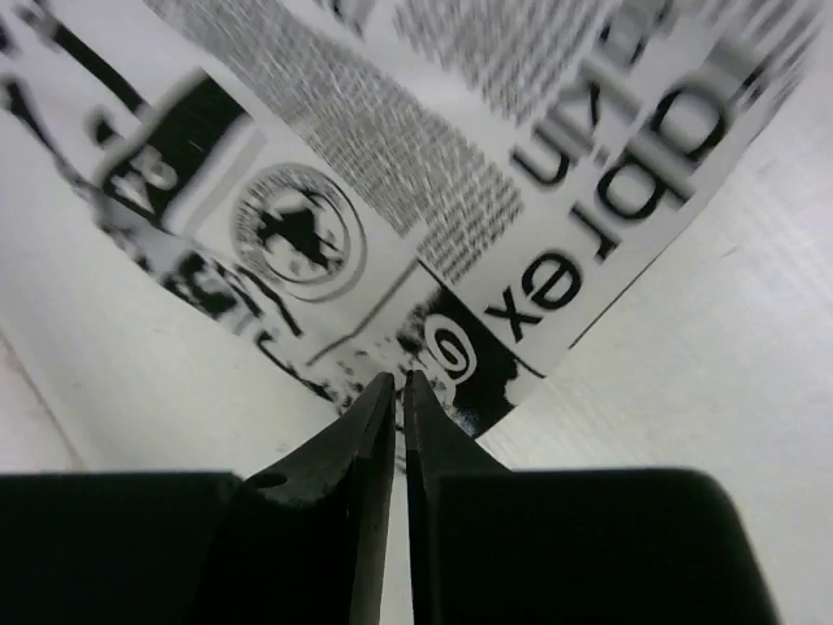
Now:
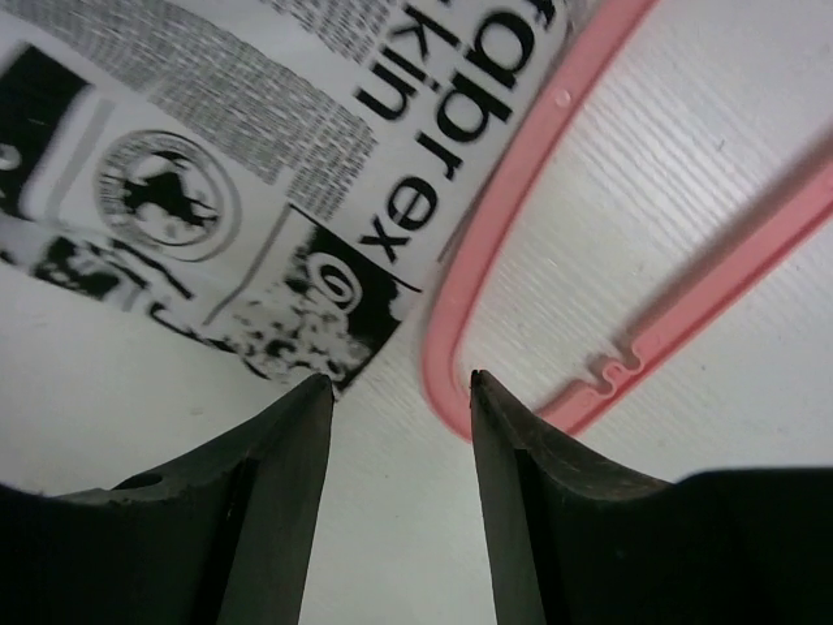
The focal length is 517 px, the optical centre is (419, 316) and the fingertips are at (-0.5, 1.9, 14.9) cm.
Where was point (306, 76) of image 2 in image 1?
[461, 129]
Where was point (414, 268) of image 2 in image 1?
[541, 352]
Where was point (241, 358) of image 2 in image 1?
[336, 408]
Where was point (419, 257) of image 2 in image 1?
[549, 340]
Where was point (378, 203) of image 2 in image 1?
[513, 274]
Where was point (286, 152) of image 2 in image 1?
[425, 206]
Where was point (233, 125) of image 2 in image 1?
[377, 171]
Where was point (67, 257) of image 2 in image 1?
[194, 272]
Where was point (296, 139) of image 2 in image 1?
[437, 194]
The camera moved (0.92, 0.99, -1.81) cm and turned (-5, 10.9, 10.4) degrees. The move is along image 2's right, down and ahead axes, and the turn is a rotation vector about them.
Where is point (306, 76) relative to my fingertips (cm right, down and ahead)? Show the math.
In image 1: (461, 129)
Lens distortion: small, but there's too little parallax to triangulate reliably
Depth by eye ≈ 17.4 cm
Right of the camera = (x − centre x) × depth / focal length = (306 − 419) × 17.4 / 517 = -3.8 cm
Down from the camera = (y − centre y) × depth / focal length = (76 − 316) × 17.4 / 517 = -8.1 cm
Offset = (right, down, depth) − fingertips = (-3.8, -8.1, 17.4) − (-0.5, 1.9, 14.9) = (-3.3, -10.0, 2.5) cm
If I closed now, would that point be between the fingertips? no
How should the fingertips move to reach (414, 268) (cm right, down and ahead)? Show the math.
In image 1: (541, 352)
Lens distortion: small
With the camera's turn undone = (541, 352) rotated by (5, -10.9, -10.4) degrees = (441, 293)
Disparity in x = 441 − 414 = 27 px
Pixels from centre = 441 − 419 = 22 px
Depth = (focal length × move right − pixels from centre × move ahead) / disparity = (517 × 0.92 − 22 × (-1.81)) / 27 = (475.64 − (-39.82)) / 27 = 515.46 / 27 = 19.1 cm
Right of the camera = (x − centre x) × depth / focal length = (414 − 419) × 19.1 / 517 = -0.2 cm
Down from the camera = (y − centre y) × depth / focal length = (268 − 316) × 19.1 / 517 = -1.8 cm
Offset = (right, down, depth) − fingertips = (-0.2, -1.8, 19.1) − (-0.5, 1.9, 14.9) = (0.3, -3.7, 4.2) cm
If I closed now, would that point be between the fingertips? no
